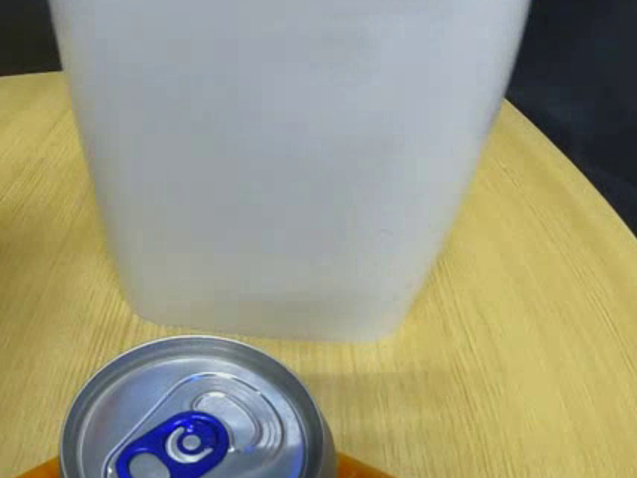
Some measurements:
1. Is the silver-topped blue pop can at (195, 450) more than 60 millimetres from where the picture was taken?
yep
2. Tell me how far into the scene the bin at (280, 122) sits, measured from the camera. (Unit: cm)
Roughly 17.6 centimetres from the viewpoint.
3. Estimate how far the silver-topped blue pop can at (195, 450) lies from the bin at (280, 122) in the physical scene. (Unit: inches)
Straight line: 5.2 inches.
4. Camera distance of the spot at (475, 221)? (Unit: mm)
Approximately 384 millimetres.
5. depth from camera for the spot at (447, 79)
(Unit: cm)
Its depth is about 16.7 centimetres.
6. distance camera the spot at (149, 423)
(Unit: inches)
I'd estimate 4.0 inches.
